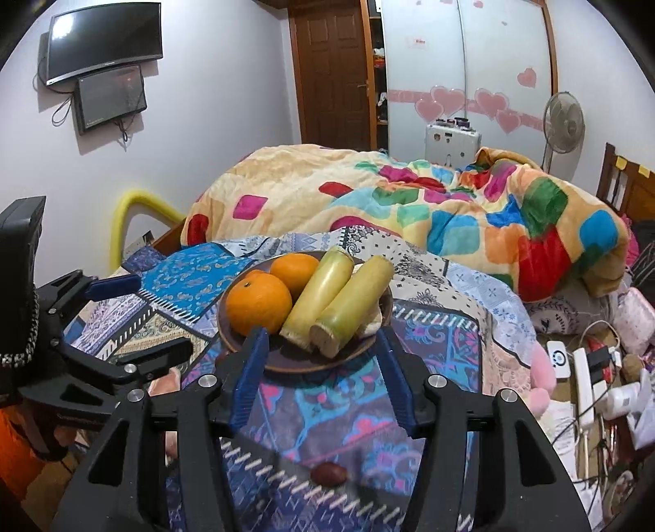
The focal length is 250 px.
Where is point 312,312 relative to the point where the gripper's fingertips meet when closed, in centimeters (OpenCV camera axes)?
(-0.8, 0.0, 9.6)

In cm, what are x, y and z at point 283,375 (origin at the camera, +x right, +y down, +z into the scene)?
(-3.5, 9.7, 22.1)

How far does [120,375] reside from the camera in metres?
0.091

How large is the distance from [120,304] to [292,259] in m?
0.306

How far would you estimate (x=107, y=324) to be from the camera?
281mm

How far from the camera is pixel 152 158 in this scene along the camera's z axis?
1.094 m

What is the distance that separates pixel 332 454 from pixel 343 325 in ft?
0.349

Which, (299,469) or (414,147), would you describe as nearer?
(299,469)

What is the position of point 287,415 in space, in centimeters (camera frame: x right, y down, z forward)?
(-2.7, 12.1, 18.7)

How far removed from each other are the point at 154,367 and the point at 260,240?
17.91 inches

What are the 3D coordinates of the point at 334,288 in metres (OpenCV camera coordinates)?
(0.014, 0.016, 0.242)

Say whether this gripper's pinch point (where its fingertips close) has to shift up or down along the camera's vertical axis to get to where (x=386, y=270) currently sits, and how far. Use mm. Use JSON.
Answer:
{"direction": "up", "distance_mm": 38}

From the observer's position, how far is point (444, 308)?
10.32 inches

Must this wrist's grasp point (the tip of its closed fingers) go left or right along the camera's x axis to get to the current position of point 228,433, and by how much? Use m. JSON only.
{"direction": "left", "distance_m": 0.029}

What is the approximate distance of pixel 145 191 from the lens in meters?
1.113

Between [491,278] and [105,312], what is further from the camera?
[491,278]

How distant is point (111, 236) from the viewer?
0.955 m

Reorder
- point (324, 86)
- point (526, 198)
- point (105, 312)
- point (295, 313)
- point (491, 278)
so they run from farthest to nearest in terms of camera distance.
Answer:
point (324, 86), point (526, 198), point (491, 278), point (105, 312), point (295, 313)

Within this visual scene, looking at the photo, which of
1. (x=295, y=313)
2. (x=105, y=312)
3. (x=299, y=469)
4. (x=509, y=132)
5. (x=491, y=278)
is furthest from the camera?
(x=509, y=132)

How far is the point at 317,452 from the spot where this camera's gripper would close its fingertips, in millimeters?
108

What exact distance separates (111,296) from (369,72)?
205.3 centimetres

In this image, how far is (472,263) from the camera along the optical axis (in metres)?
0.428

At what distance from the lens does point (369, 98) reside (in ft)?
5.222

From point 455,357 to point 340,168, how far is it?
0.728 m

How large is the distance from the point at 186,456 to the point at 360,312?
0.594 feet

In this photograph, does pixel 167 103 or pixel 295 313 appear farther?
pixel 167 103

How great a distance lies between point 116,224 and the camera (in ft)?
3.128
